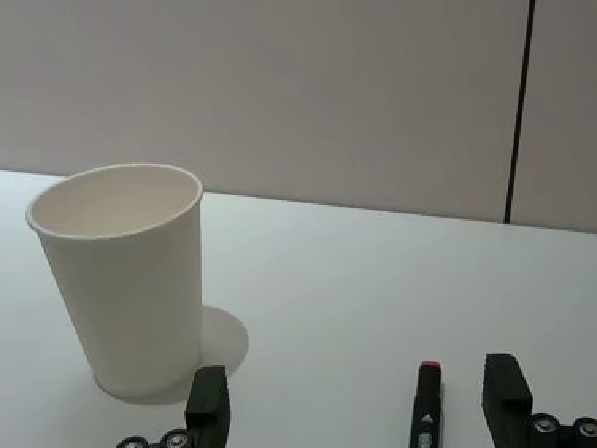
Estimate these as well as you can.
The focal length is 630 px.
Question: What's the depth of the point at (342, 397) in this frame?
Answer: About 35.6cm.

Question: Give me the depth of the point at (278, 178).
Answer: About 56.1cm.

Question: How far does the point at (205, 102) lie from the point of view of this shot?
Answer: About 54.7cm.

